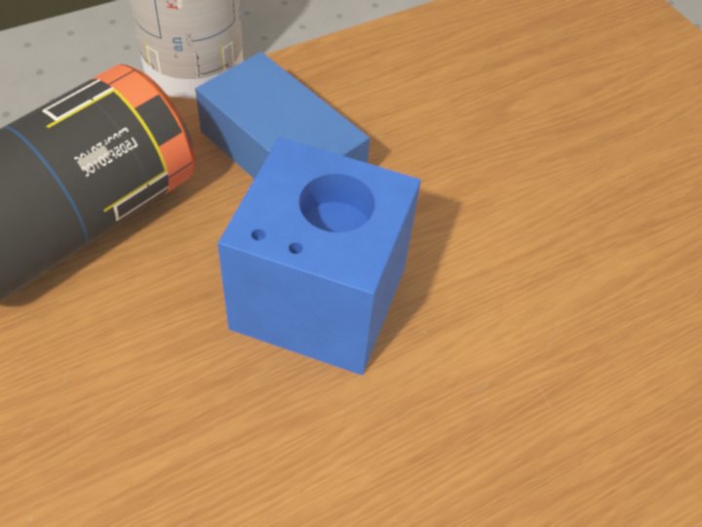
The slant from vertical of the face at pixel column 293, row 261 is 89 degrees.
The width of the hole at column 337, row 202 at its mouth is 33mm.
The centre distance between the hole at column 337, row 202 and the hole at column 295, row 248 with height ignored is 30mm.
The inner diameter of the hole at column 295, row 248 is 6mm.
